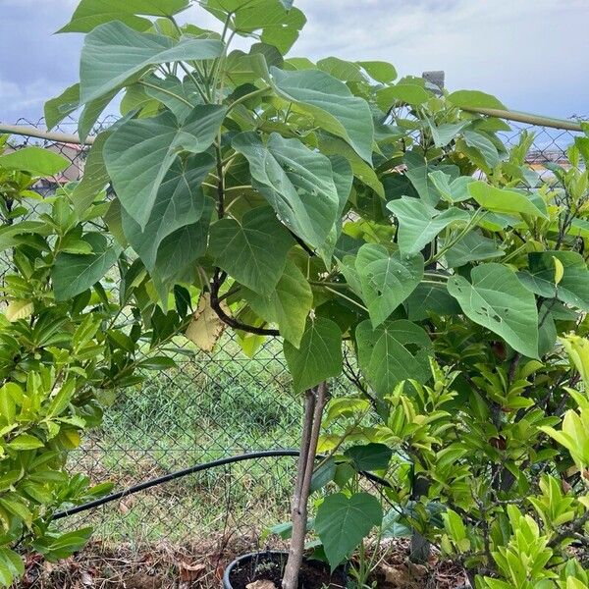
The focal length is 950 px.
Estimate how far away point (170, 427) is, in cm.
462.7
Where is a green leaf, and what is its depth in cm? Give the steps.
Pixel: (132, 56)
Opposite edges: (80, 67), (220, 41)
Apparent size = sqrt((220 - 80)^2 + (67 - 41)^2) = 142 px
Real size ≈ 30.8 cm
Depth = focal length * real size / apparent size = 950 * 30.8 / 142 = 206.1 cm
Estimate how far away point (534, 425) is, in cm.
241.0
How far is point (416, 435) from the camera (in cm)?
232.6
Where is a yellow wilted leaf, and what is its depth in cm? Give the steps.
Pixel: (205, 325)
Opposite edges: (203, 349), (207, 293)
Apparent size = sqrt((207 - 203)^2 + (349 - 293)^2) = 56 px
Real size ≈ 15.3 cm
Depth = focal length * real size / apparent size = 950 * 15.3 / 56 = 259.6 cm
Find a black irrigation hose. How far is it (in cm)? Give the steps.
Pixel: (193, 470)
Opposite edges: (55, 514), (388, 482)
Apparent size = sqrt((388 - 55)^2 + (514 - 482)^2) = 335 px
Real size ≈ 121.4 cm
Depth = focal length * real size / apparent size = 950 * 121.4 / 335 = 344.3 cm
